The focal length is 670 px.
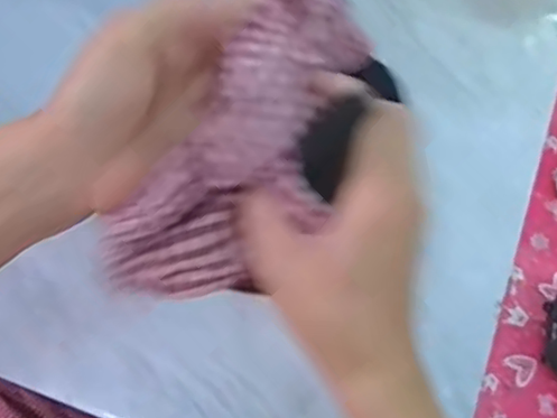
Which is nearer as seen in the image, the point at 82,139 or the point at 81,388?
the point at 82,139

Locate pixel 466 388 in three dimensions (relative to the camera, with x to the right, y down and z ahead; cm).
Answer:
(12.8, 12.2, 46.3)

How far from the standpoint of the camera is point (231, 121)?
0.297 m

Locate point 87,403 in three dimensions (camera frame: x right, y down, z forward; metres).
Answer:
(-0.134, 0.137, 0.474)

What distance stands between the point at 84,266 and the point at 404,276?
0.273 metres

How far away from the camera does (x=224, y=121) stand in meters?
0.297

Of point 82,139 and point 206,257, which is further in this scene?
point 206,257

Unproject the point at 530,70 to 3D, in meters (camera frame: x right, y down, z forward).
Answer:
(0.204, -0.113, 0.539)

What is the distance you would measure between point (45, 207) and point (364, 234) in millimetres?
153

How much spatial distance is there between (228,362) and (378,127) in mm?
244

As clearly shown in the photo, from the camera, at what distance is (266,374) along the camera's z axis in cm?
46.7

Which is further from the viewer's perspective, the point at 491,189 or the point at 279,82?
the point at 491,189

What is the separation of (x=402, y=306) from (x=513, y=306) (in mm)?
239

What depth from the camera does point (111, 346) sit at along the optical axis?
47.8 cm

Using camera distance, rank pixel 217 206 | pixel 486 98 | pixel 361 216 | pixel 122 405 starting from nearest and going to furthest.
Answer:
pixel 361 216 → pixel 217 206 → pixel 122 405 → pixel 486 98

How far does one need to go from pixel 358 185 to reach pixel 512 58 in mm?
313

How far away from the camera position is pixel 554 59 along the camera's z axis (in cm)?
53.8

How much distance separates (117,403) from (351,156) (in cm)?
28.1

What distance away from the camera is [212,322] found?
475 millimetres

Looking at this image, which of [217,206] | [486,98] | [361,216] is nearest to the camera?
[361,216]

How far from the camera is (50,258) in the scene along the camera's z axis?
48.6cm

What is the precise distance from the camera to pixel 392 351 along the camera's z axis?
0.296 metres

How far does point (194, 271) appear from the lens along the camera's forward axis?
33.7cm
